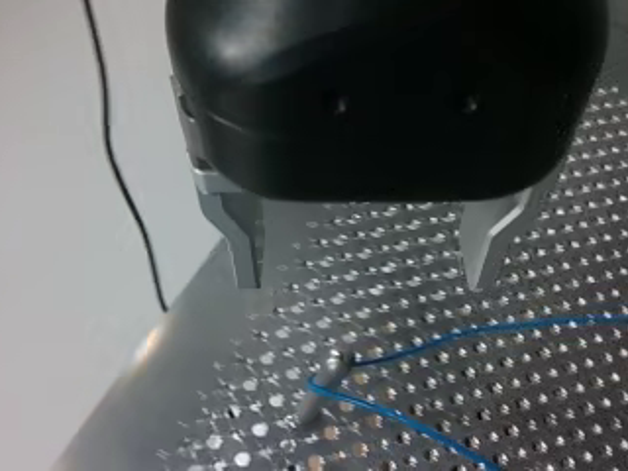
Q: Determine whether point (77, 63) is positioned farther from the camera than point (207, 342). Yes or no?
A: Yes
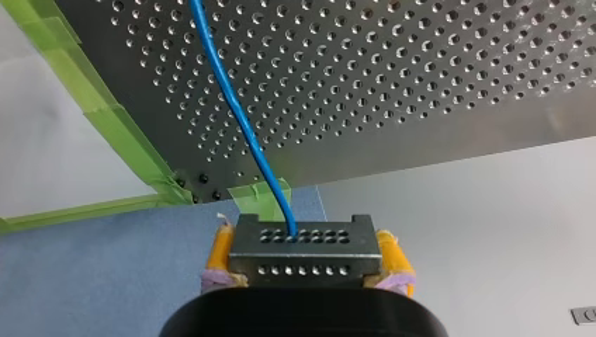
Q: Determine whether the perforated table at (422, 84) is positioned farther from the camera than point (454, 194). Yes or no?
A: No
